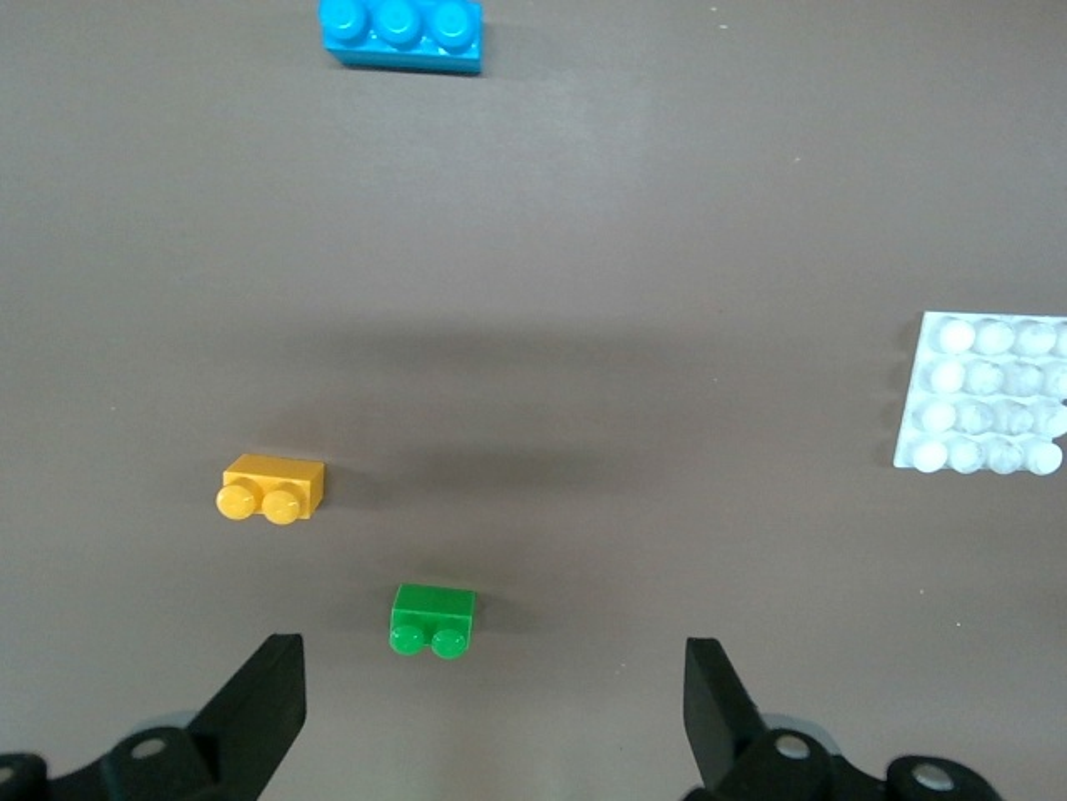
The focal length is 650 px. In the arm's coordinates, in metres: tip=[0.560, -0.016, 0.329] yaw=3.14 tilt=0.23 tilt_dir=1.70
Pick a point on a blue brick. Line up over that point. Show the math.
Blue brick: at (394, 34)
Going straight down, the gripper lands at: (510, 351)
Error right in the picture ≈ -0.061 m
Error up in the picture ≈ 0.204 m
Picture right, in the arm's axes = (cos(yaw), sin(yaw)) = (cos(3.14), sin(3.14)) = (-1.000, 0.002)
Picture up, in the arm's axes = (-sin(yaw), cos(yaw)) = (-0.002, -1.000)
Move = error right * picture right + error up * picture up = -0.061 * (-1.000, 0.002) + 0.204 * (-0.002, -1.000) = (0.061, -0.204) m
Goal = tip + move = (0.560, -0.016) + (0.061, -0.204) = (0.621, -0.220) m
Length of the move = sqrt(0.061^2 + (-0.204)^2) = 0.213 m
Lined up before the move (within 0.02 m)? 0.213 >= 0.02, so no
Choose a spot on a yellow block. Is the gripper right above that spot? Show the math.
Yellow block: at (279, 488)
Going straight down, the gripper lands at: (510, 351)
Error right in the picture ≈ -0.170 m
Error up in the picture ≈ -0.085 m
Picture right, in the arm's axes = (cos(yaw), sin(yaw)) = (cos(3.14), sin(3.14)) = (-1.000, 0.002)
Picture up, in the arm's axes = (-sin(yaw), cos(yaw)) = (-0.002, -1.000)
Move = error right * picture right + error up * picture up = -0.170 * (-1.000, 0.002) + (-0.085) * (-0.002, -1.000) = (0.170, 0.085) m
Goal = tip + move = (0.560, -0.016) + (0.170, 0.085) = (0.730, 0.069) m
Length of the move = sqrt(0.170^2 + 0.085^2) = 0.190 m
Lined up (within 0.02 m)? 0.190 >= 0.02, so no
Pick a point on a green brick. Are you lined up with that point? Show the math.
Green brick: at (430, 616)
Going straight down, the gripper lands at: (510, 351)
Error right in the picture ≈ -0.068 m
Error up in the picture ≈ -0.199 m
Picture right, in the arm's axes = (cos(yaw), sin(yaw)) = (cos(3.14), sin(3.14)) = (-1.000, 0.002)
Picture up, in the arm's axes = (-sin(yaw), cos(yaw)) = (-0.002, -1.000)
Move = error right * picture right + error up * picture up = -0.068 * (-1.000, 0.002) + (-0.199) * (-0.002, -1.000) = (0.068, 0.199) m
Goal = tip + move = (0.560, -0.016) + (0.068, 0.199) = (0.628, 0.183) m
Length of the move = sqrt(0.068^2 + 0.199^2) = 0.210 m
Lined up (within 0.02 m)? 0.210 >= 0.02, so no
